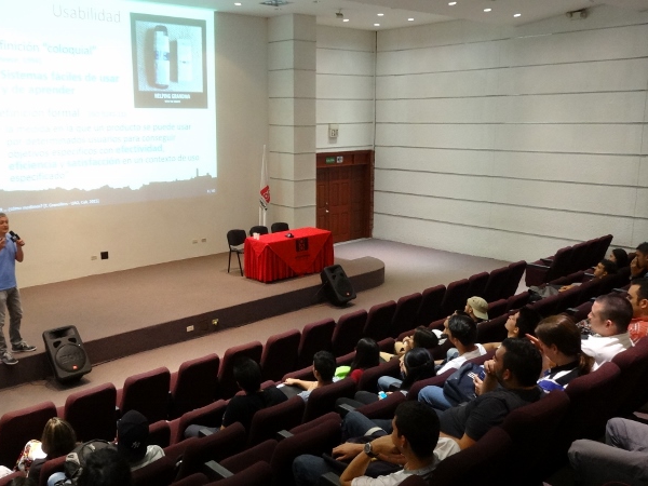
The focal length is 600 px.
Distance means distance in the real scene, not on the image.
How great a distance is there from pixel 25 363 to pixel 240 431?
11.6 feet

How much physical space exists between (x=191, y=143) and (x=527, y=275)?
5.57 m

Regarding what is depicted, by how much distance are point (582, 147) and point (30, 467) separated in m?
9.01

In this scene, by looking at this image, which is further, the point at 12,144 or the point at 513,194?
the point at 513,194

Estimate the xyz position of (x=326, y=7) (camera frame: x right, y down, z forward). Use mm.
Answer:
(36, -3747, 9528)

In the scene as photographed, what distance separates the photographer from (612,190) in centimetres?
944

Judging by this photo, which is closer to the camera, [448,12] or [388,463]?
[388,463]

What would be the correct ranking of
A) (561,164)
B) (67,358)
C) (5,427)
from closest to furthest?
(5,427) < (67,358) < (561,164)

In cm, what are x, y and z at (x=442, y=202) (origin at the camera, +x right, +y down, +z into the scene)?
(225, -78, 1166)

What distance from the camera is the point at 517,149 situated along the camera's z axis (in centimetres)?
1041

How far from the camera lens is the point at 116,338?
6330 millimetres

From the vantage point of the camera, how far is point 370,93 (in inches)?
485

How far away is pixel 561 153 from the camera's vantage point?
390 inches

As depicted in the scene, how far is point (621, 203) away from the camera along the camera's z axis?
369 inches

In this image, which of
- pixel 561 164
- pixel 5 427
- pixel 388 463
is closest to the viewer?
pixel 388 463

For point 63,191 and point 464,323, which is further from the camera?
point 63,191

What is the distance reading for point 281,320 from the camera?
7.75m

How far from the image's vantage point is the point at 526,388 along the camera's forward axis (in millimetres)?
2989

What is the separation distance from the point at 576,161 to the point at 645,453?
765 centimetres

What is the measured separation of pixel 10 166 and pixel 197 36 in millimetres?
3619

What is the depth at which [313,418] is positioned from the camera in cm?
367

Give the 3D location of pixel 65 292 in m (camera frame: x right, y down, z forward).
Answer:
(-3.56, 0.68, 8.00)

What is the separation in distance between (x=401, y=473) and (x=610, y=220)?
8.21 metres
